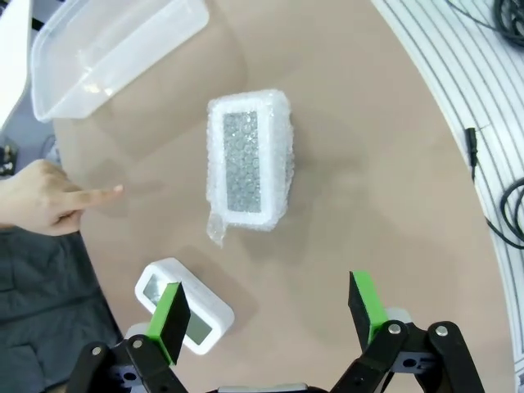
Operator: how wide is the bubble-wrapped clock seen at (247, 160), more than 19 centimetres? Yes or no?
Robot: no
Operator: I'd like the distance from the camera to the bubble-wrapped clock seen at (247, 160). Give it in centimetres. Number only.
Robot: 31.3
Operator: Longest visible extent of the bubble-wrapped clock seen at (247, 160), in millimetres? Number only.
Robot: 147
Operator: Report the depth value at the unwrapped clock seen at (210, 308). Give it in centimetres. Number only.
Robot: 36.3
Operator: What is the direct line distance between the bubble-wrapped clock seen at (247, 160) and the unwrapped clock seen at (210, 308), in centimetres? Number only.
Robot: 19.5
